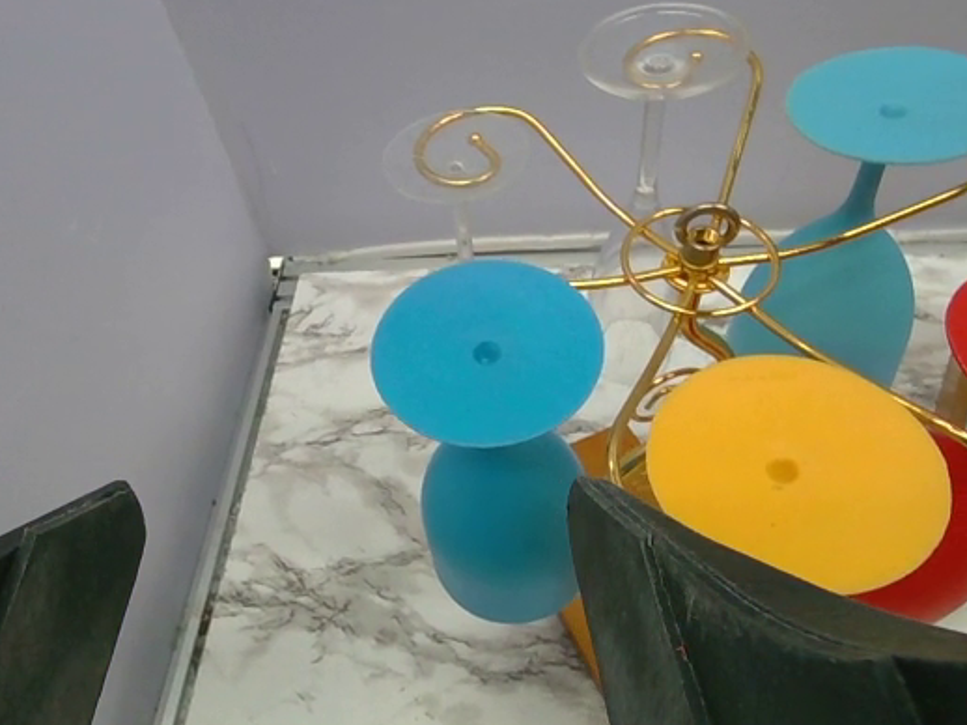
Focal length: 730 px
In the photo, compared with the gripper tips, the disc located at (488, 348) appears higher.
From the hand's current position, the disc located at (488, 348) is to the right.
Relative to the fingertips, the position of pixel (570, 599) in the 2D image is lower.
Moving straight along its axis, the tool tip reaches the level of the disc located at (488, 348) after 9 cm.
